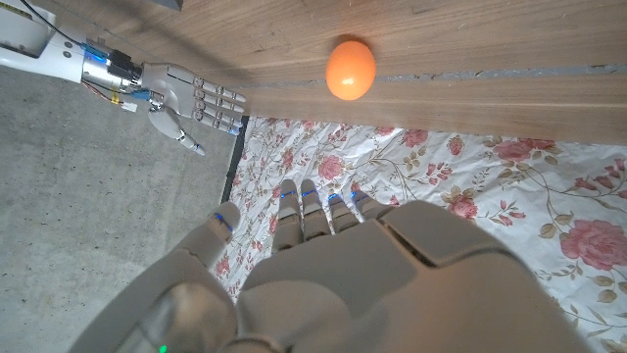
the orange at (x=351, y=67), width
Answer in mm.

70 mm

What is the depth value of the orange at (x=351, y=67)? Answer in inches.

12.1 in

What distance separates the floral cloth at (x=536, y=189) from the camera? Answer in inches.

17.6 in

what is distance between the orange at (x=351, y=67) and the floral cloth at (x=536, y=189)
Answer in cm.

45.9 cm

